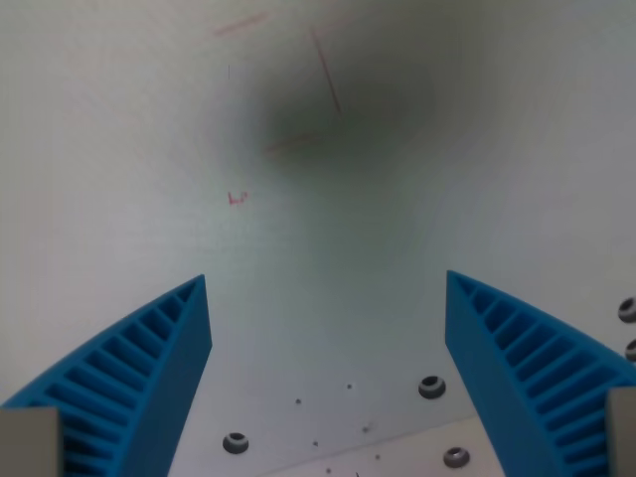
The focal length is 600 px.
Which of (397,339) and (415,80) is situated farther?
(397,339)

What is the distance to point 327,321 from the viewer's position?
372 millimetres

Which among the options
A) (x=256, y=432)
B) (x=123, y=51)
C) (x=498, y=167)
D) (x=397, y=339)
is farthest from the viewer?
(x=256, y=432)

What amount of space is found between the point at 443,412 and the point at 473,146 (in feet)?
0.58

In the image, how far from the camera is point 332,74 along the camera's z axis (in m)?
0.32

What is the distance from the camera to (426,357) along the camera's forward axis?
382mm

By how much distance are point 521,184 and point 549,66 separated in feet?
0.21

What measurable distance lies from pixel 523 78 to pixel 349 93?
93 mm

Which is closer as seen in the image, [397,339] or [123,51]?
[123,51]

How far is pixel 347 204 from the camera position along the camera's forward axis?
0.35 meters

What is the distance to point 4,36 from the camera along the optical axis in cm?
31.5

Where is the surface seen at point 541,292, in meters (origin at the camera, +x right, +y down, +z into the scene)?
(0.133, 0.029, 0.366)

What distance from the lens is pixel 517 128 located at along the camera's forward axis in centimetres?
33.2

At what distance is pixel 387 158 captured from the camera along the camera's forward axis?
0.34 meters

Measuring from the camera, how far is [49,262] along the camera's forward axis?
362 mm

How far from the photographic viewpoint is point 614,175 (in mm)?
341

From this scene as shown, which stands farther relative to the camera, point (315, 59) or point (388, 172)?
point (388, 172)

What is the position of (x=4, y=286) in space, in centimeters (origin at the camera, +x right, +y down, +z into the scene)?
(-19.3, 2.6, 36.9)

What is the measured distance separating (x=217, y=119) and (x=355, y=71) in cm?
8.0

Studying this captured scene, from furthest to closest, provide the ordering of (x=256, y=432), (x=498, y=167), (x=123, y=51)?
(x=256, y=432) > (x=498, y=167) > (x=123, y=51)

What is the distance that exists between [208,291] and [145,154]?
0.09 m

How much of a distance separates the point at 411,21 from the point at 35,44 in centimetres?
19.7

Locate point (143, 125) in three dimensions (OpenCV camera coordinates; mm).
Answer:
(-98, -66, 332)
